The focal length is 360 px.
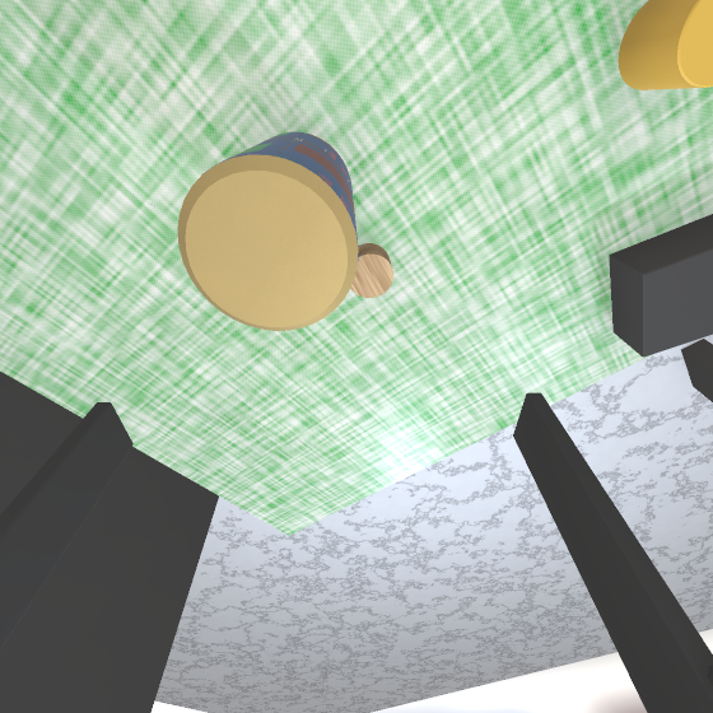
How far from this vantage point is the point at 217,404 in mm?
333

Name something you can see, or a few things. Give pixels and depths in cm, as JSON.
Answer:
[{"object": "can", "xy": [273, 233], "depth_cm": 12.8}, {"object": "box", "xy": [663, 288], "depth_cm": 23.8}, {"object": "cylinder", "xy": [372, 271], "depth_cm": 24.2}]

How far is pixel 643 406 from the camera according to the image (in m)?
1.480

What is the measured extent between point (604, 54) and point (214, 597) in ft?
9.660

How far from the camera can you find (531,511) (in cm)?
188.7

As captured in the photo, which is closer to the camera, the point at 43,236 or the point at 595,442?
the point at 43,236

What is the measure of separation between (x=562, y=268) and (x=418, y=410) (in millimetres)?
168

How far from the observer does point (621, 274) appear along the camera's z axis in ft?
0.838

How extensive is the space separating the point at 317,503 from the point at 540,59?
430mm

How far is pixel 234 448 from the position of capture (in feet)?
1.208

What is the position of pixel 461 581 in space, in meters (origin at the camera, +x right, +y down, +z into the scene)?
(0.669, 1.430, 2.316)

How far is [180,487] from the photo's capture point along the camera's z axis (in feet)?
2.037

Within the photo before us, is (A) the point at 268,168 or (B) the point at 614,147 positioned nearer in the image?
(A) the point at 268,168

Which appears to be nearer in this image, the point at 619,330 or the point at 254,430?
the point at 619,330

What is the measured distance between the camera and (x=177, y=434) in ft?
1.162

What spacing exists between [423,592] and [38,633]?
248.5cm

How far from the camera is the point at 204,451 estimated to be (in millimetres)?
369

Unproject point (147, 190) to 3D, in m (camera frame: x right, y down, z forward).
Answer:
(-0.132, -0.105, 0.230)
